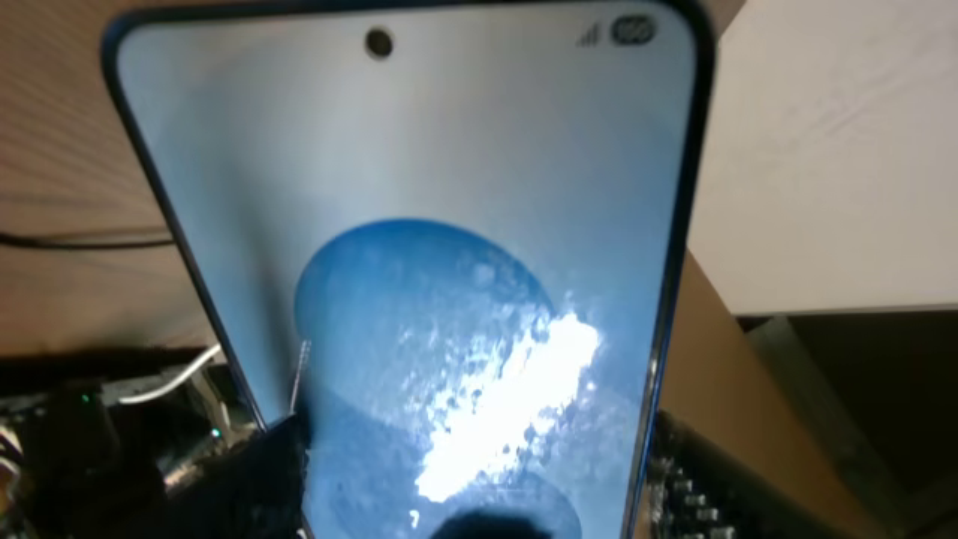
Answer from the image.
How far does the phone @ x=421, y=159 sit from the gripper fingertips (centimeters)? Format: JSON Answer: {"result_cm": 5.7}
